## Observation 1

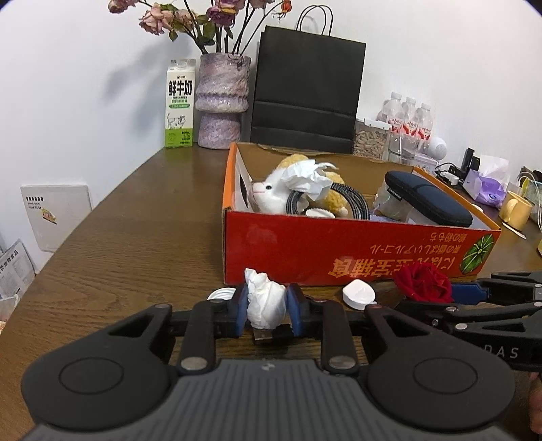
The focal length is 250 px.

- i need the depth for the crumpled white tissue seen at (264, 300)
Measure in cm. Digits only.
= 14.1
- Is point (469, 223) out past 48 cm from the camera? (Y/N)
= N
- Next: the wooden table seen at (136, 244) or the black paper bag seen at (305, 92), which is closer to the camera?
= wooden table
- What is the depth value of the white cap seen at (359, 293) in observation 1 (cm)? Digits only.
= 19.8
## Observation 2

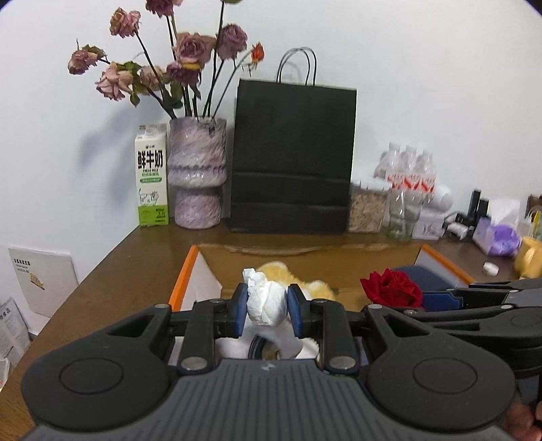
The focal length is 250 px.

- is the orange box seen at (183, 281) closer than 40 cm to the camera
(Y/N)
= Y
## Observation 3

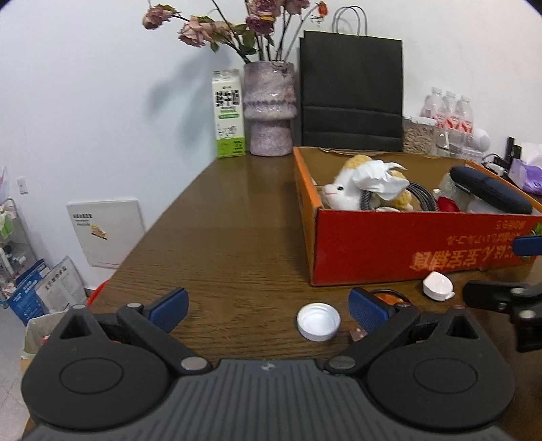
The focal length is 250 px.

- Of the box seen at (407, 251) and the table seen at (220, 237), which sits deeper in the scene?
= table
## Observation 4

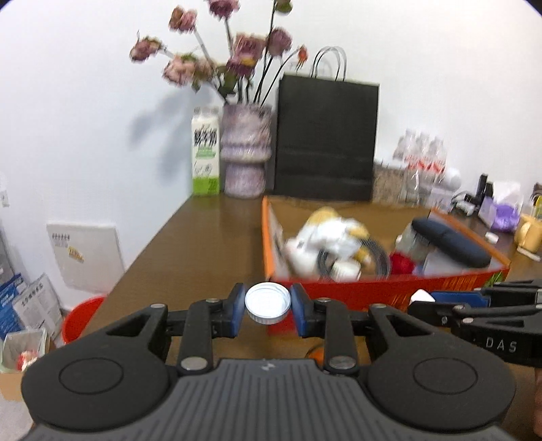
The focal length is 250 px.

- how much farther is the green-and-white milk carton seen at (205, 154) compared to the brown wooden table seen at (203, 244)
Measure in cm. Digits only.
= 21.7
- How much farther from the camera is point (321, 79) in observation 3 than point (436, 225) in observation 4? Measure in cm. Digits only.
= 19.9
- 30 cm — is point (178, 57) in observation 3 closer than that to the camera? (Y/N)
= N
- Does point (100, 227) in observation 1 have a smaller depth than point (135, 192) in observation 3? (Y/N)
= Y
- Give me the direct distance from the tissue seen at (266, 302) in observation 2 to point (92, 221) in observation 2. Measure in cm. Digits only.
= 73.0
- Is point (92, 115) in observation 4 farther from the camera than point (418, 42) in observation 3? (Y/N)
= Y
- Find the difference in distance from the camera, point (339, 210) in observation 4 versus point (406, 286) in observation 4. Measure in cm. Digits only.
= 21.0
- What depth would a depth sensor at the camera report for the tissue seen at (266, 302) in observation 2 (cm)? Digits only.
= 13.8
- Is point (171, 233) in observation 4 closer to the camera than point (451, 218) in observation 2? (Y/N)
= Y
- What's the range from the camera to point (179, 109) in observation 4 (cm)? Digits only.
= 66.6
